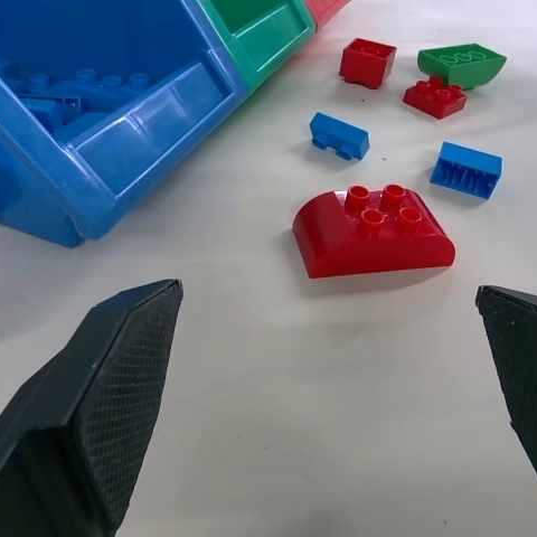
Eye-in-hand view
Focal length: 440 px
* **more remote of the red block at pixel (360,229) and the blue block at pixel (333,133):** blue block
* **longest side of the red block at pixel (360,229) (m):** 0.060
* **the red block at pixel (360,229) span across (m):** 0.035
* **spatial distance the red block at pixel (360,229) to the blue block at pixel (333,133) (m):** 0.093
